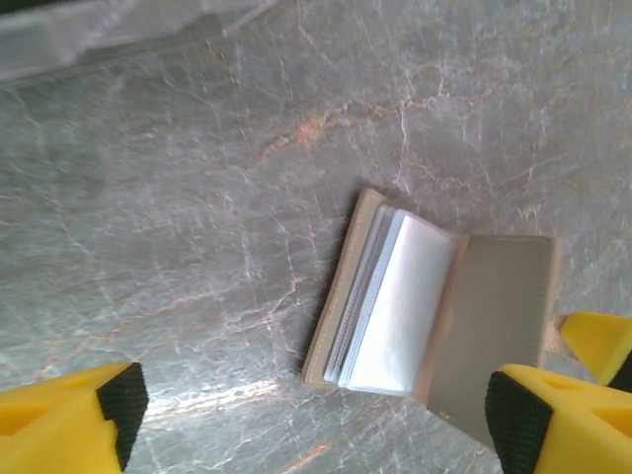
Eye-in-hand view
Input: What's the camera depth reading for the table near (197, 197)? Answer in a sentence.
Output: It's roughly 15.8 cm from the lens.
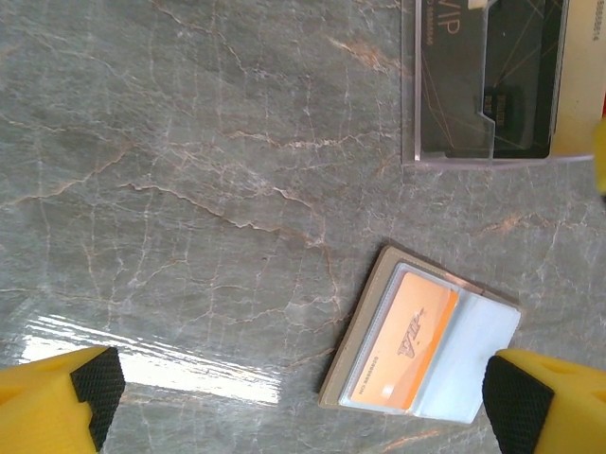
Input: What's the camera depth reading for the card holder near (360, 325)? Answer in a sentence.
Output: It's roughly 22.6 cm from the lens.
